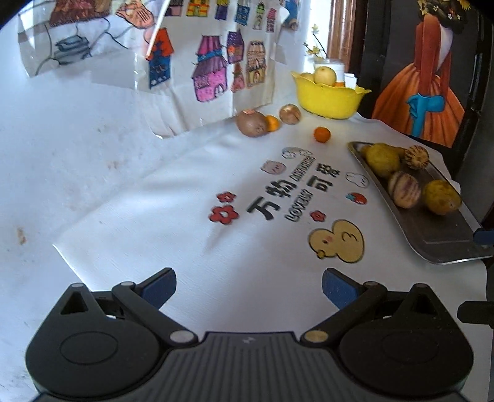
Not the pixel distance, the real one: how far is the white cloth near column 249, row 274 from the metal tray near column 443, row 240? approx. 265 mm
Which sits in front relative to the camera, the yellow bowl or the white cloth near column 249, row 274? the white cloth
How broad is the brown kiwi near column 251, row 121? approx. 53 mm
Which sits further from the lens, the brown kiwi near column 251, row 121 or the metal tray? the brown kiwi
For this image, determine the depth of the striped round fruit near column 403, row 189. approx. 251 mm
